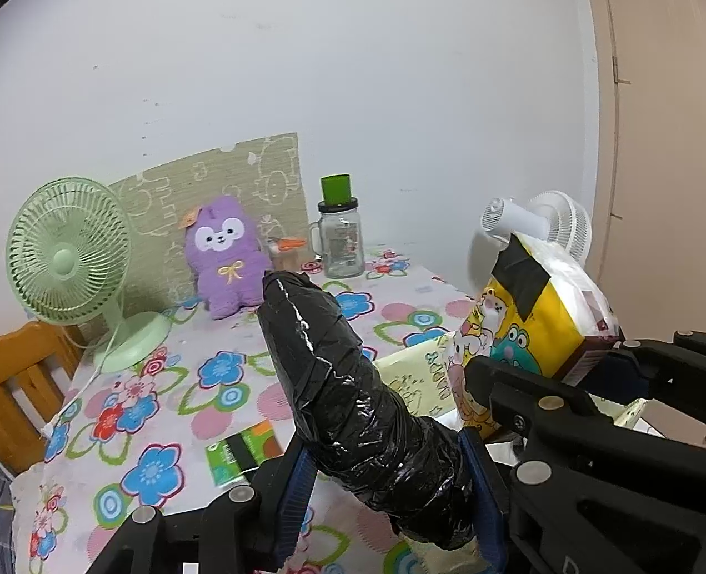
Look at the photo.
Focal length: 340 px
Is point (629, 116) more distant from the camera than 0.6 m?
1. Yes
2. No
1
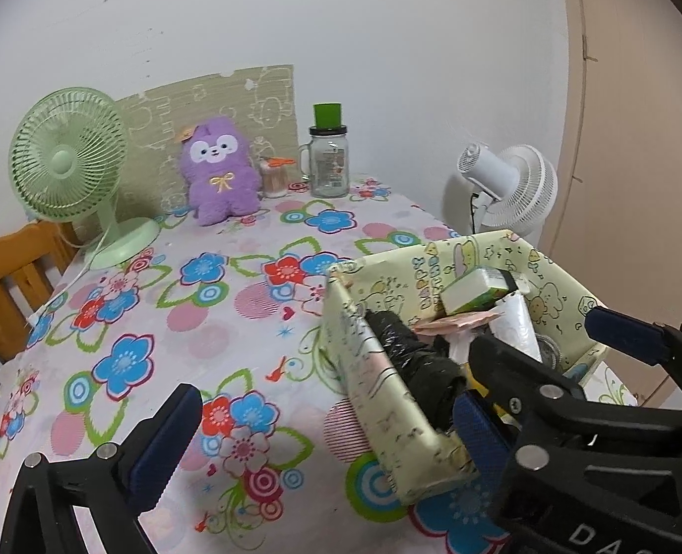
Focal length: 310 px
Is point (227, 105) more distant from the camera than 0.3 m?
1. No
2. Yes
2
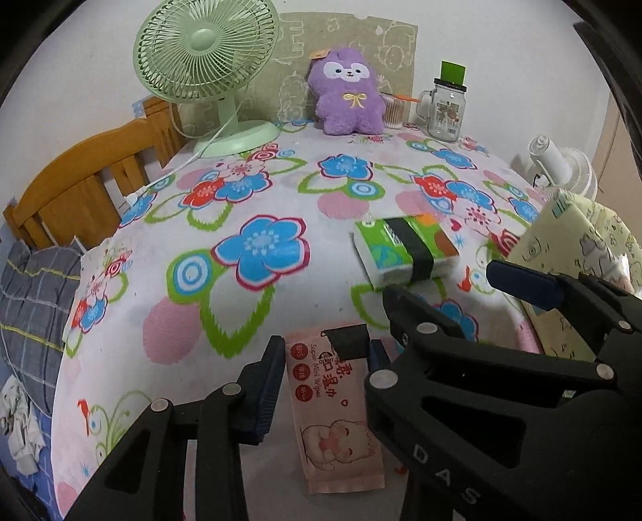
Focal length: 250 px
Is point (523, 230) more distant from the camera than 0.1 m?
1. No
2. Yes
2
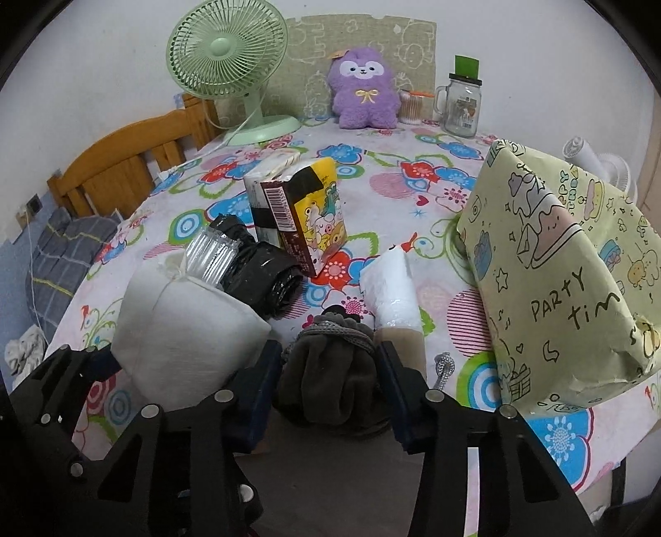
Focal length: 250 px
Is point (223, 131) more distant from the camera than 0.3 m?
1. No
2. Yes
2
